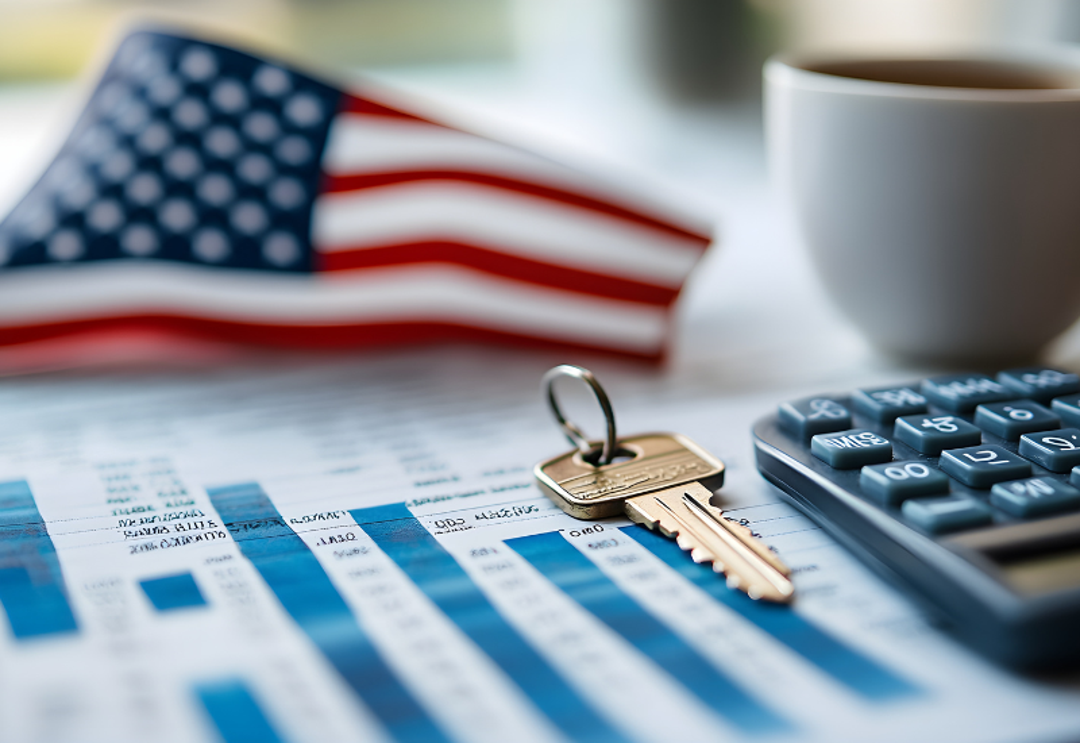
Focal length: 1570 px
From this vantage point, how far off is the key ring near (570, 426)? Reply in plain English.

Maybe 23.4 centimeters.

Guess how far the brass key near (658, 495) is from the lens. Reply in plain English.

The brass key near (658, 495) sits about 21.7 centimeters away.

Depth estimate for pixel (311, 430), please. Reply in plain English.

Looks like 25.0 centimeters.

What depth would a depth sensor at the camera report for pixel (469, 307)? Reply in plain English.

Pixel (469, 307) sits about 29.3 centimeters away.

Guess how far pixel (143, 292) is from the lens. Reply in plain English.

28.6 centimeters from the camera.

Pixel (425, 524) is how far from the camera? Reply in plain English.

Roughly 21.5 centimeters from the viewpoint.

